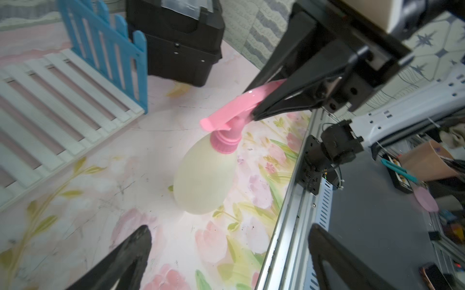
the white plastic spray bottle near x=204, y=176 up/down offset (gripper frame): down by 27 mm
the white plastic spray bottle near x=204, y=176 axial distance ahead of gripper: 83 mm
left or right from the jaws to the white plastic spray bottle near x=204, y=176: left
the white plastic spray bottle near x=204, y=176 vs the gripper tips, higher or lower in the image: higher
